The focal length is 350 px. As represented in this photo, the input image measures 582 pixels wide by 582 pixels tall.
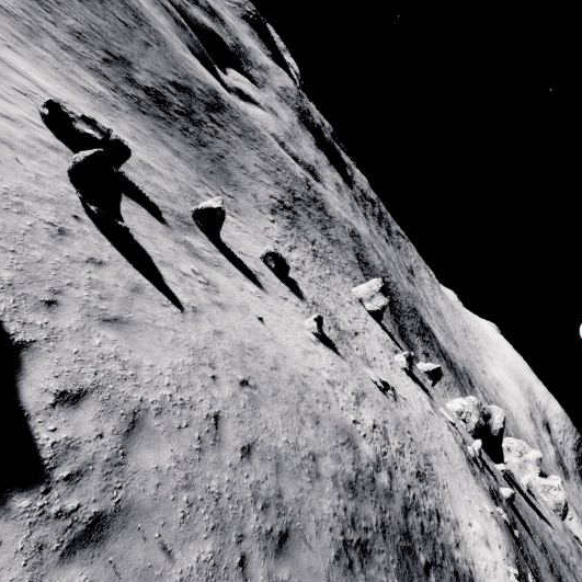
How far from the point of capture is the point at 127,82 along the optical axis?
32901 mm

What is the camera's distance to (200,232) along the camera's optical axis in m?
20.9

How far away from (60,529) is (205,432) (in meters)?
3.29

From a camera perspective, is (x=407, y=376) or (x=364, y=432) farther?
(x=407, y=376)

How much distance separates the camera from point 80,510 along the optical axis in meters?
4.60

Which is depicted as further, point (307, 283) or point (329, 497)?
point (307, 283)

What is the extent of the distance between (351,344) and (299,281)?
8.27 m

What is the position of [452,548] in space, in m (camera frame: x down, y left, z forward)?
(12.20, -7.65, 16.34)

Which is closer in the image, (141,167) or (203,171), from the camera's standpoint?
(141,167)

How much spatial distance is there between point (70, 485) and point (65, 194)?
8.65 metres

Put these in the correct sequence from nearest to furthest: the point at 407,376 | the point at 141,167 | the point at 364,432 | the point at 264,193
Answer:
the point at 364,432 → the point at 141,167 → the point at 407,376 → the point at 264,193

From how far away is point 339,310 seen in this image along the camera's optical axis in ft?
128

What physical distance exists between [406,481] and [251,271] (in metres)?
15.3

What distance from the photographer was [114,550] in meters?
4.60

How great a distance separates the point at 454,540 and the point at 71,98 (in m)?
31.7

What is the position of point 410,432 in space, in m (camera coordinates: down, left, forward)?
(9.85, -8.34, 24.18)

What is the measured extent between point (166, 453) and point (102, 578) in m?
2.07

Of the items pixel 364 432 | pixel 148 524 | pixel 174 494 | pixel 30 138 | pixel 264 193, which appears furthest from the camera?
pixel 264 193

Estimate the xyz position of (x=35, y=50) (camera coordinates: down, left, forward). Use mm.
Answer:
(-14234, 15129, 21203)

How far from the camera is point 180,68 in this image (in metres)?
49.6

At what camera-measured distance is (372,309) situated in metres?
53.2

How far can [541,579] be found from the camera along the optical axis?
31275mm

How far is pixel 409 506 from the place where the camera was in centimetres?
1484
